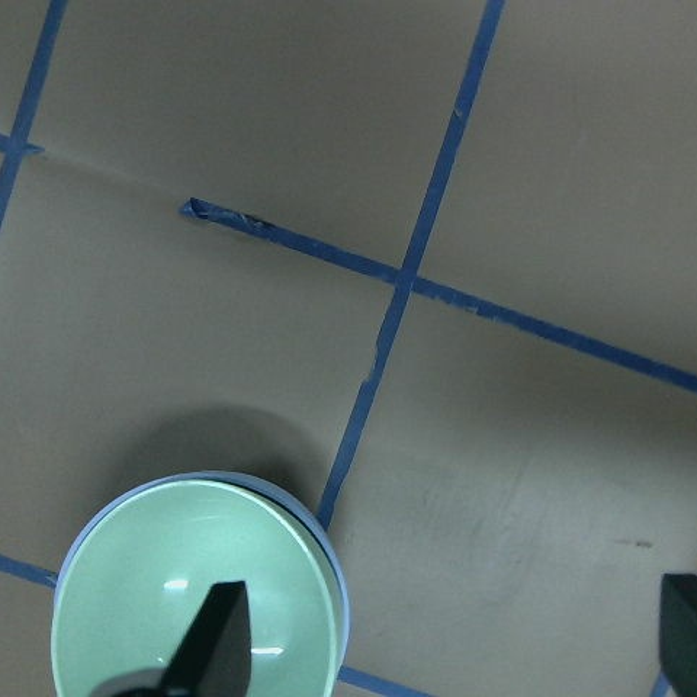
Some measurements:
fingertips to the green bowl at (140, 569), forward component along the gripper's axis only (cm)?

21.6 cm

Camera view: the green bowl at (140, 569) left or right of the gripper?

left

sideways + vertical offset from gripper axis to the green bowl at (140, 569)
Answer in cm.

left by 16.2 cm, down by 9.3 cm

